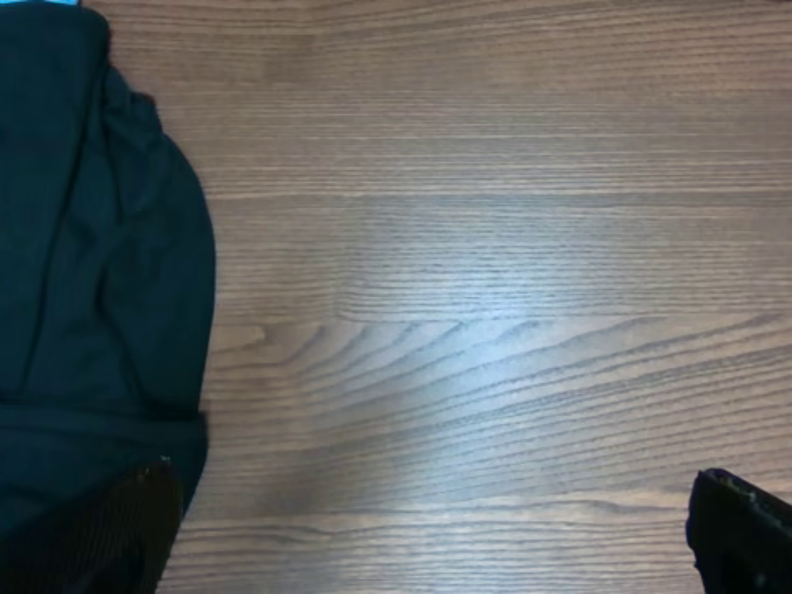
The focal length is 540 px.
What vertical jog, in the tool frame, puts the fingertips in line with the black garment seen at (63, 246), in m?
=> It's 0.040 m down.
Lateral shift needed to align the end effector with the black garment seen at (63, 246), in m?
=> About 0.223 m to the left, I think.
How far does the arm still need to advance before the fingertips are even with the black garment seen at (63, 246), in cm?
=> 22.6 cm in the pointing direction.
